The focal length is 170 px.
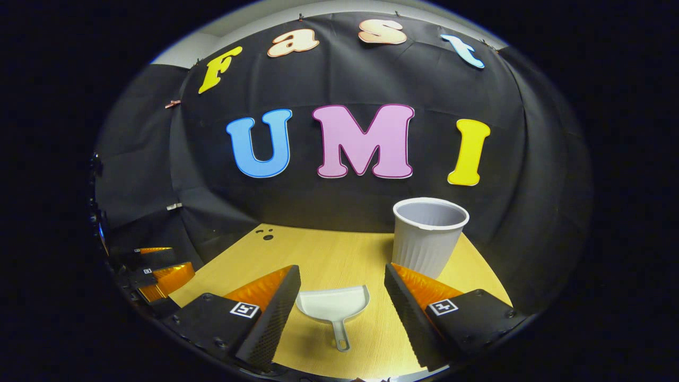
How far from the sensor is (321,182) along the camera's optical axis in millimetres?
646

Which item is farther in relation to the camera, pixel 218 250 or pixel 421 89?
pixel 218 250

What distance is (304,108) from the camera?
50.4 cm

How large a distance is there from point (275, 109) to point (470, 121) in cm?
70.3

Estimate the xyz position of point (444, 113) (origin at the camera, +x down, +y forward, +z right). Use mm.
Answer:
(-312, 433, 350)

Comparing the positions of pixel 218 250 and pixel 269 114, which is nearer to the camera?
pixel 269 114

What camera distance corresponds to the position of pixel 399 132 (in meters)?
0.497

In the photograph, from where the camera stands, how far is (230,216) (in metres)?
0.784

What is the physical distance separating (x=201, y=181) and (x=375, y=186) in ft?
2.918

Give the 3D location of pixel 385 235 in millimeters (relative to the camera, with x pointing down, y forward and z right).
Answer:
(215, 753, 209)

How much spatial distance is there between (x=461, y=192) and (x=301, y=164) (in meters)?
0.648

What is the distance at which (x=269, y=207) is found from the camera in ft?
2.421

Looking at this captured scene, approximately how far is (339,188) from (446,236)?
0.428 m

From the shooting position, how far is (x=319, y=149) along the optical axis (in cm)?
58.2

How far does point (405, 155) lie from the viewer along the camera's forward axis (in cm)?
53.4

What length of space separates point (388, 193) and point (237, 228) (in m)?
0.805

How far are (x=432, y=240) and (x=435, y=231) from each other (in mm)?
32

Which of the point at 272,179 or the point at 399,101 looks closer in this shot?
the point at 399,101

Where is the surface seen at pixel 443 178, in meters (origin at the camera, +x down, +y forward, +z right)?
(-0.071, 0.548, 0.385)

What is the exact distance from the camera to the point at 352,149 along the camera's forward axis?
55.3 cm

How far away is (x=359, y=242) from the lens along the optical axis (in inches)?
27.83
